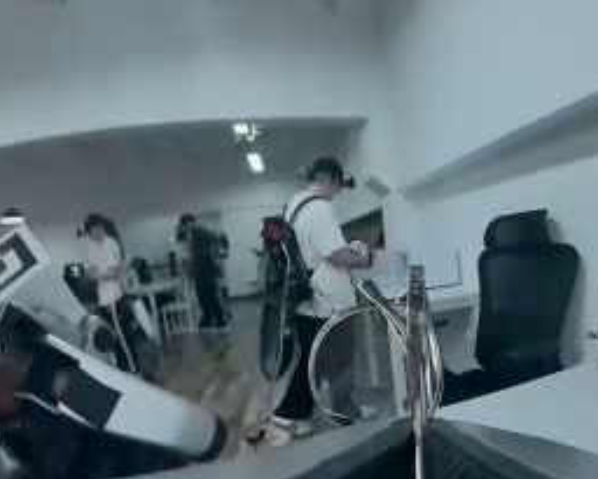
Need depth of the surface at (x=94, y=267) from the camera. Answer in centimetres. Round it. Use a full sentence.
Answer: The range from the camera to the surface at (x=94, y=267) is 303 cm.
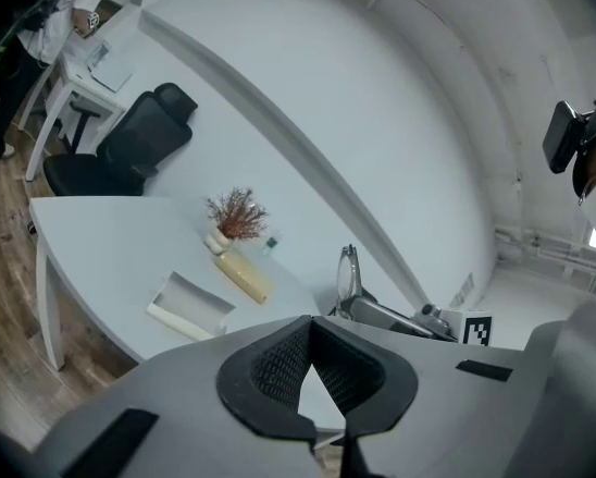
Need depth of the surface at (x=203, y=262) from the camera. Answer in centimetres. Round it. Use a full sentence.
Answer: The range from the camera to the surface at (x=203, y=262) is 50 cm.
